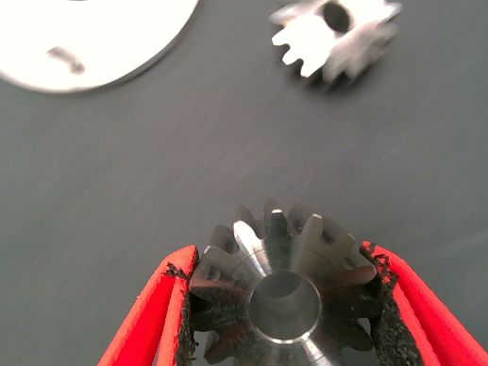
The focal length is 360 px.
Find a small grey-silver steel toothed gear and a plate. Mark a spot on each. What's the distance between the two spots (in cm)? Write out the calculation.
Small grey-silver steel toothed gear: pixel (284, 304), depth ~ 8.0 cm
Plate: pixel (72, 11), depth ~ 18.8 cm
Difference in the image plane ~ 14.9 cm
Depth difference = 18.8 - 8.0 = 10.8 cm
Straight-line distance = sqrt(difference in the image plane**2 + depth difference**2) = sqrt(14.9**2 + 10.8**2) = 18.4 cm
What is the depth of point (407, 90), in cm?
17.6
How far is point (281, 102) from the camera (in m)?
0.183
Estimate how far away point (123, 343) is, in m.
0.064
